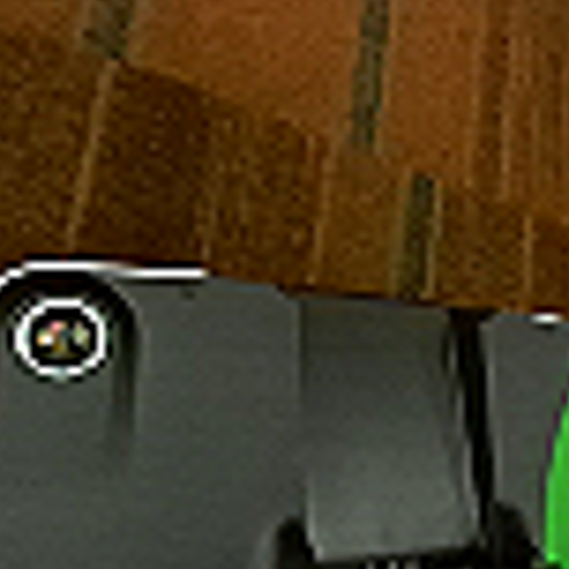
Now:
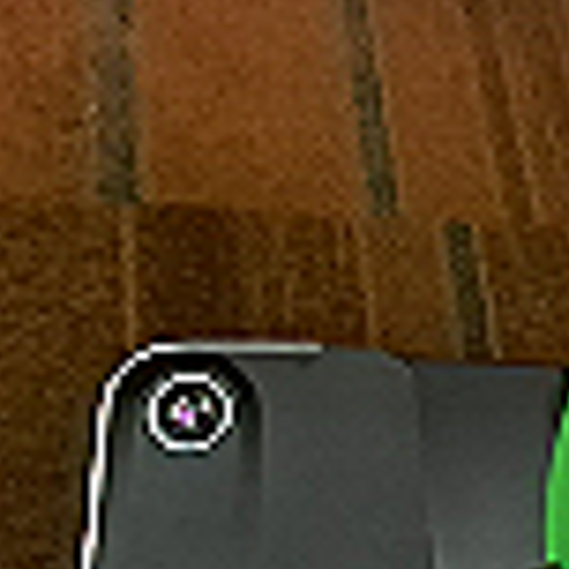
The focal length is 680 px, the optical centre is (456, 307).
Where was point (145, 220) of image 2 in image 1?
[125, 79]
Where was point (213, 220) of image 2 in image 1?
[192, 101]
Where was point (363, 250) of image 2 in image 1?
[328, 174]
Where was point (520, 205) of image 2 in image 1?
[486, 178]
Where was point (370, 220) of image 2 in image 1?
[343, 148]
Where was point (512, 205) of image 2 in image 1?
[479, 176]
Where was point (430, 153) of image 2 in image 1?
[418, 102]
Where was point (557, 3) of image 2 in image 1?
out of view
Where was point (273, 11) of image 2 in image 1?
out of view
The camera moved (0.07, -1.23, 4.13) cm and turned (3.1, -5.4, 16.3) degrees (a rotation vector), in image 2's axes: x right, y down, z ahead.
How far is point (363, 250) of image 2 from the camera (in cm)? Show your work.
Same point in image 1: (328, 174)
Lens distortion: small
Corrected for the turn = (328, 174) rotated by (-3.1, 5.4, -16.3) degrees = (367, 244)
Parallax in y = 244 - 250 = -6 px, too small to triangulate
Estimated depth ≈ 87.9 cm
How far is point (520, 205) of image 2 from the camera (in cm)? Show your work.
Same point in image 1: (486, 178)
Lens distortion: small
Corrected for the turn = (486, 178) rotated by (-3.1, 5.4, -16.3) degrees = (517, 202)
Parallax in x = 517 - 520 = -3 px, too small to triangulate
Estimated depth ≈ 101.9 cm
